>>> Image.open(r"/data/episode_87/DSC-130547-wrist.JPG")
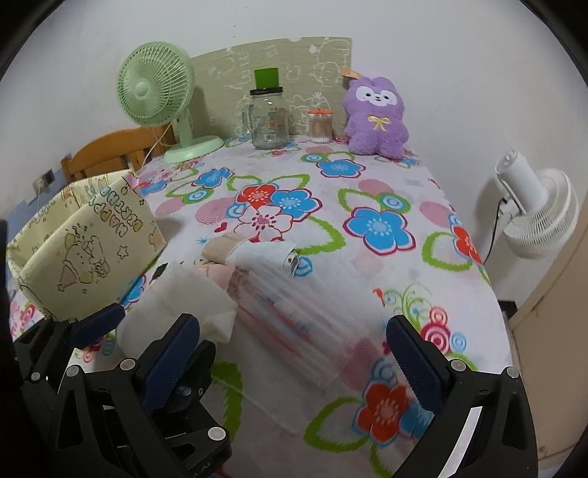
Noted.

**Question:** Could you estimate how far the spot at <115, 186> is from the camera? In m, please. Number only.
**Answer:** 0.150

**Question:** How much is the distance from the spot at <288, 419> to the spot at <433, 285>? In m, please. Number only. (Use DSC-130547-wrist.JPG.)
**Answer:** 0.157

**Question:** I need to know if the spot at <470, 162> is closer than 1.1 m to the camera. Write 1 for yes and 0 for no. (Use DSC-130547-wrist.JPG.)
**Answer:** 1

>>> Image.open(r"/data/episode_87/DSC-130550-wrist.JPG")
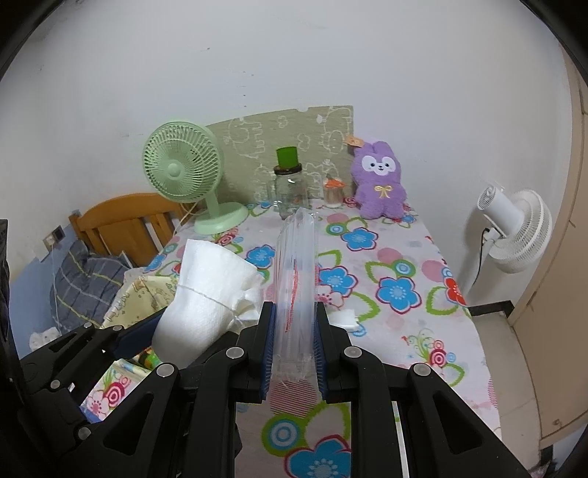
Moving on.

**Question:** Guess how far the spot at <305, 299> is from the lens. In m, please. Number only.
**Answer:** 0.111

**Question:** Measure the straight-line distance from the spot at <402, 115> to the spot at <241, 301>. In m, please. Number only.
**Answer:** 0.659

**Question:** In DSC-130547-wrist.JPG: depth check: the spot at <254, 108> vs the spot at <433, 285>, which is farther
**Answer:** spot at <254, 108>

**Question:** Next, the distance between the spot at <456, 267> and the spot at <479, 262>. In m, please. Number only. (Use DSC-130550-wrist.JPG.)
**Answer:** 0.223

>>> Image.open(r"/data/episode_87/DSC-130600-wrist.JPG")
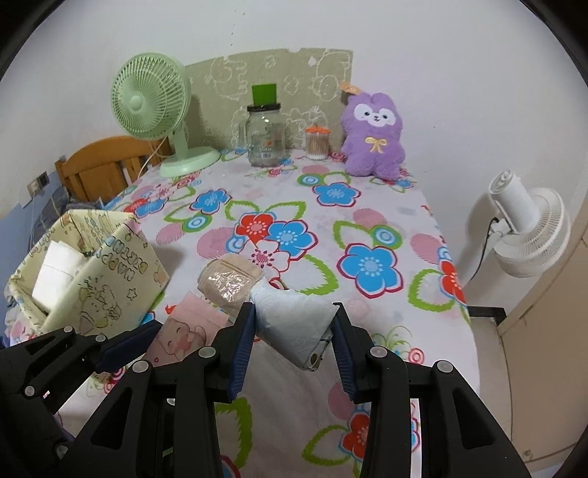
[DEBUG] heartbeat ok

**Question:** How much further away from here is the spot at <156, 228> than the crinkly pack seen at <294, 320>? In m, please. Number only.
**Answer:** 0.218

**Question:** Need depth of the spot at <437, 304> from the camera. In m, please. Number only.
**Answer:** 0.211

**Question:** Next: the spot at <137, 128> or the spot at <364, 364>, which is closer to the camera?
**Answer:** spot at <364, 364>

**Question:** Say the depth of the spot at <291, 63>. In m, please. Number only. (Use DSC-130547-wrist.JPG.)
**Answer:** 0.426

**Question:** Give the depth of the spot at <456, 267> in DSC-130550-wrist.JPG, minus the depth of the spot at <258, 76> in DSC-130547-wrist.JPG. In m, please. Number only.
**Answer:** 0.412

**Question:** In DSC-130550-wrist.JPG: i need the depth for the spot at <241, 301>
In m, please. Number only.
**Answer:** 0.126

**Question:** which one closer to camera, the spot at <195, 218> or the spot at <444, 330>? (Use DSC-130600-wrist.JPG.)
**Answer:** spot at <444, 330>

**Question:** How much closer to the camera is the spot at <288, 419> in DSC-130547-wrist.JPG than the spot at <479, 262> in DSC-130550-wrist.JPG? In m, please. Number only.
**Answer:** 0.461

